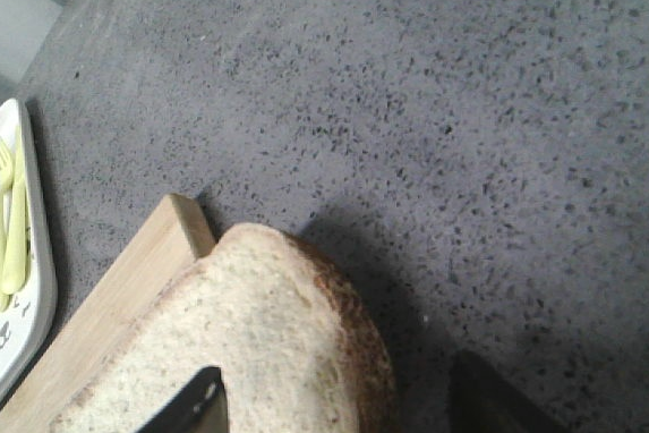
> If I'm looking through this camera, how far away is the bread seen at (244, 375)?
(A) 2.0 cm
(B) 16.1 cm
(C) 8.0 cm
(D) 4.0 cm
B
> How far left or right of the fingertips is the bread seen at (244, 375)?
(A) left: 2.9 cm
(B) right: 2.9 cm
A
